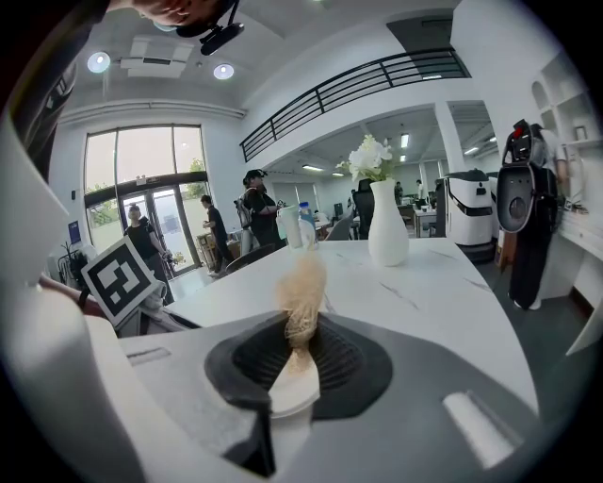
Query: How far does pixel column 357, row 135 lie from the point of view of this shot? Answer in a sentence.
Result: In this image, the depth of pixel column 357, row 135 is roughly 293 cm.
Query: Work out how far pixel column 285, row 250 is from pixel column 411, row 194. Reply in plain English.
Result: Straight-line distance, pixel column 285, row 250 to pixel column 411, row 194: 630 cm.
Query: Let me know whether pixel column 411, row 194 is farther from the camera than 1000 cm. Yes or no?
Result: no
